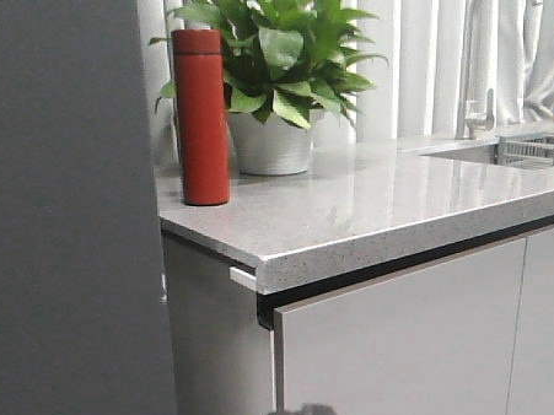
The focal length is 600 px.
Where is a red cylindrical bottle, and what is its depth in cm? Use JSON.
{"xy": [197, 48], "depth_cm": 77.3}
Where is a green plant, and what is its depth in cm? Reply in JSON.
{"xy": [290, 52], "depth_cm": 93.8}
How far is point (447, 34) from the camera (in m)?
1.635
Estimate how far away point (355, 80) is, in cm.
110.1
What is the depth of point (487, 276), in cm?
90.0
